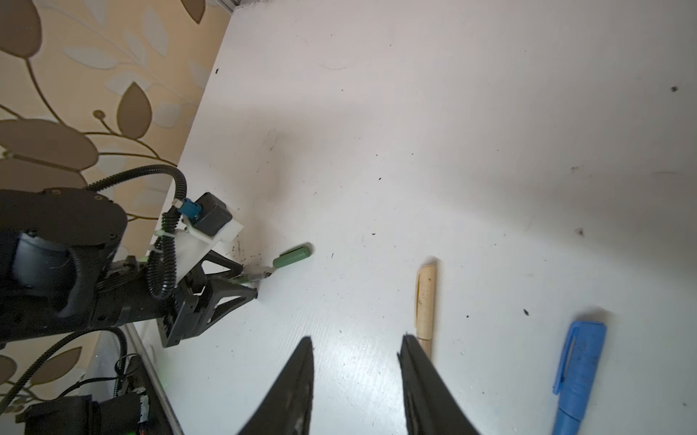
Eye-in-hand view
(1) Report fingertip-to-blue pen at pixel column 579, row 372 range.
Solution: 6.4 inches.
(2) How far laterally do the gripper fingers have to travel to be aligned with the green cap at pixel column 293, row 255?
Solution: Left: 3.0 inches.
(3) How far am I from the tan pen at pixel column 426, row 297, measured at the fingertips?
Solution: 5.3 inches.
(4) How far forward until the jaws are level with the green cap at pixel column 293, row 255?
Solution: 7.4 inches.
